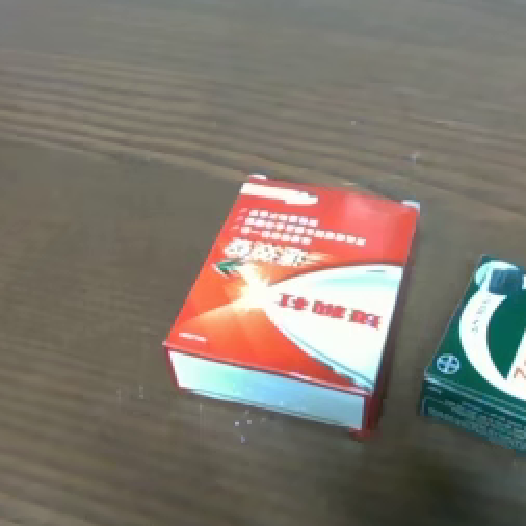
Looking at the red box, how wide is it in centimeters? 7 cm
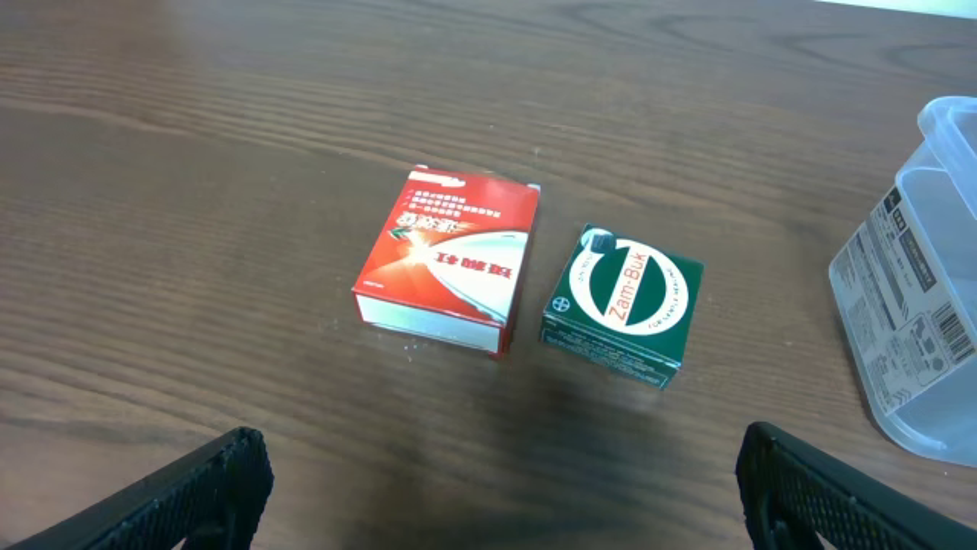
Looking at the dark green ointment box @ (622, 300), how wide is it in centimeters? 6 cm
